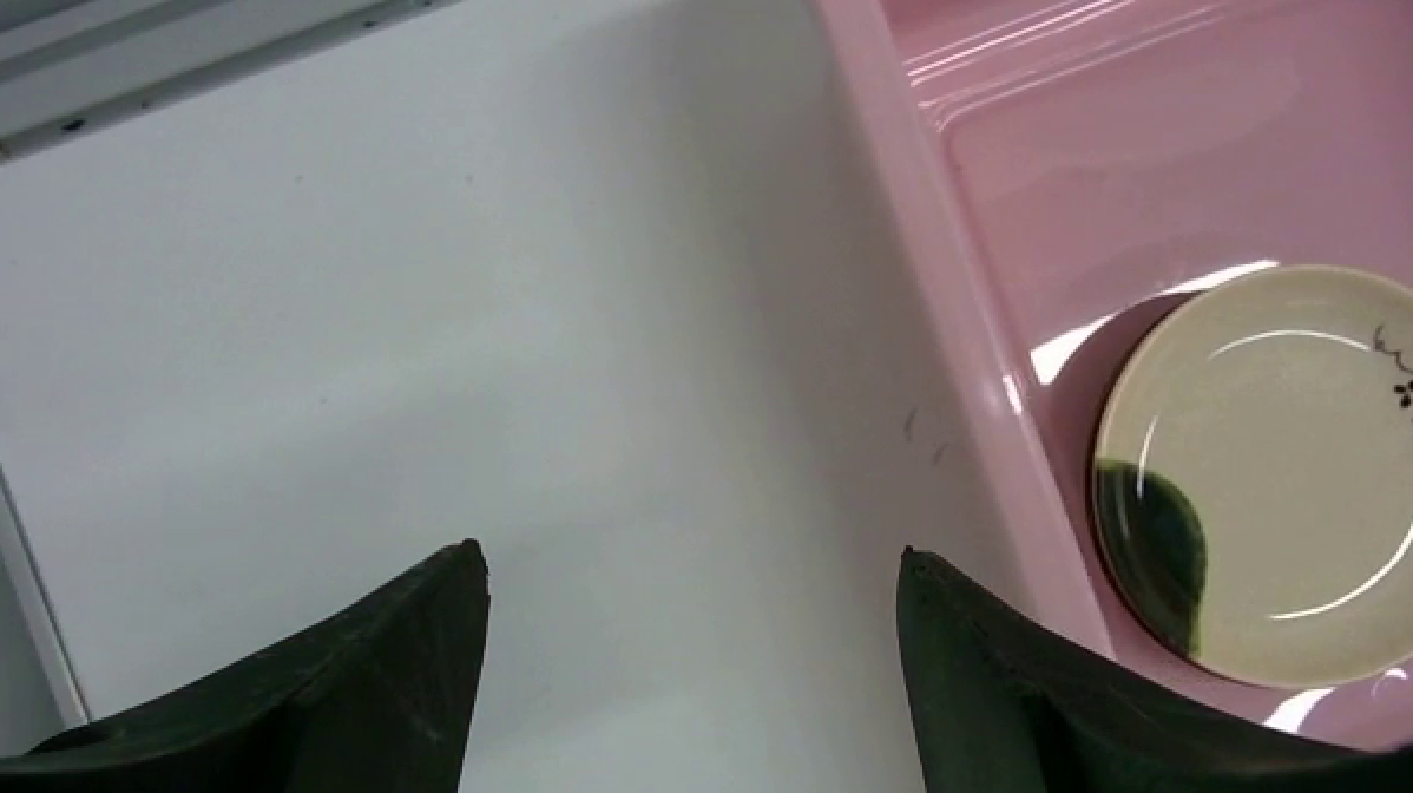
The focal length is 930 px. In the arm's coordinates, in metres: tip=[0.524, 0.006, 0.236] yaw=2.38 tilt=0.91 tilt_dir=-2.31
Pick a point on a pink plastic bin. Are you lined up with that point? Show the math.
Pink plastic bin: pixel (1135, 97)
Where the gripper would land if lowered straight down: (737, 523)
Gap right in the image ~ 0.157 m
Gap up in the image ~ 0.163 m
Image right, in the arm's axes = (cos(yaw), sin(yaw)) = (cos(2.38), sin(2.38)) = (-0.724, 0.690)
Image up, in the arm's axes = (-sin(yaw), cos(yaw)) = (-0.690, -0.724)
Move = gap right * image right + gap up * image up = 0.157 * (-0.724, 0.690) + 0.163 * (-0.690, -0.724) = (-0.226, -0.010) m
Goal = tip + move = (0.524, 0.006) + (-0.226, -0.010) = (0.298, -0.004) m
Length of the move = sqrt((-0.226)**2 + (-0.010)**2) = 0.226 m
Lined up (within 0.02 m)? 0.226 >= 0.02, so no
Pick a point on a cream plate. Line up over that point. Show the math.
Cream plate: pixel (1286, 475)
Where the gripper would land if lowered straight down: (737, 523)
Gap right in the image ~ 0.204 m
Gap up in the image ~ 0.016 m
Image right, in the arm's axes = (cos(yaw), sin(yaw)) = (cos(2.38), sin(2.38)) = (-0.724, 0.690)
Image up, in the arm's axes = (-sin(yaw), cos(yaw)) = (-0.690, -0.724)
Move = gap right * image right + gap up * image up = 0.204 * (-0.724, 0.690) + 0.016 * (-0.690, -0.724) = (-0.159, 0.129) m
Goal = tip + move = (0.524, 0.006) + (-0.159, 0.129) = (0.365, 0.135) m
Length of the move = sqrt((-0.159)**2 + 0.129**2) = 0.205 m
Lined up already (within 0.02 m)? 0.205 >= 0.02, so no
